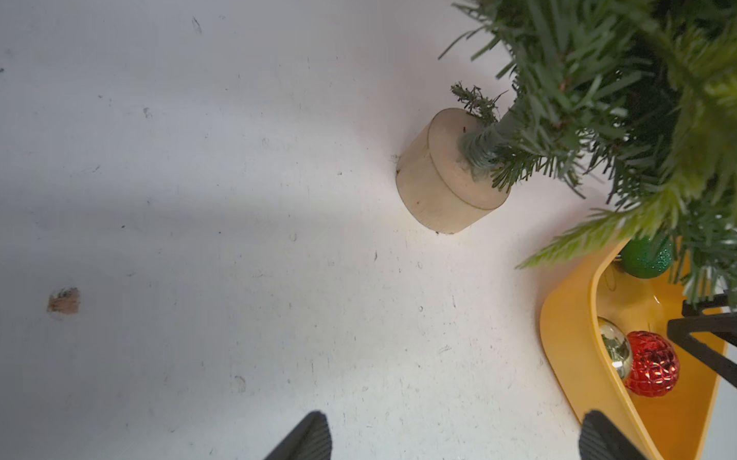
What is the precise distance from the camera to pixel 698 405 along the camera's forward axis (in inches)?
11.17

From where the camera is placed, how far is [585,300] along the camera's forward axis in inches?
9.84

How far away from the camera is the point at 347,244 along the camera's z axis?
245mm

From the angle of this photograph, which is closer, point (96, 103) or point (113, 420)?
point (113, 420)

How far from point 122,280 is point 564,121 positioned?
8.12 inches

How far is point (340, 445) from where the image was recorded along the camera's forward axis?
204mm

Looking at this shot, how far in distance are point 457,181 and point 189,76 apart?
7.12 inches

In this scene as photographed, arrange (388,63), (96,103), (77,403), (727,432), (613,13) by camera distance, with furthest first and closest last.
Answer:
(727,432)
(388,63)
(96,103)
(77,403)
(613,13)

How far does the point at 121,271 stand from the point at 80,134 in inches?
2.74

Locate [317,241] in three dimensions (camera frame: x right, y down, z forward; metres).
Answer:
(-0.031, 0.007, 0.237)

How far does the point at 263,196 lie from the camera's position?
0.23 meters

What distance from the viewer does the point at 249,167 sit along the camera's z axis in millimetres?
234

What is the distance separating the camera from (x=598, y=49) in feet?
0.25

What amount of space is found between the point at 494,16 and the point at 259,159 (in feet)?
0.59

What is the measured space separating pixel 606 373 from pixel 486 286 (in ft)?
0.36

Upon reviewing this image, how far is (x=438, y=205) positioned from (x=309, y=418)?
0.18m

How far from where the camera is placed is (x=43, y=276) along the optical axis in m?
0.18

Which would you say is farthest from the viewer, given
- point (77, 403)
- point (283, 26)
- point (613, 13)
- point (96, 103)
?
point (283, 26)

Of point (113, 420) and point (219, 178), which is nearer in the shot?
point (113, 420)

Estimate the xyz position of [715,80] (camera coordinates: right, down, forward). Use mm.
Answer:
(87, -36, 71)

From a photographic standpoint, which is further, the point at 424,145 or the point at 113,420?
the point at 424,145

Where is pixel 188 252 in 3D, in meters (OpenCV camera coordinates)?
(-0.093, 0.011, 0.206)

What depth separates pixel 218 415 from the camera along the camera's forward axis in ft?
0.62
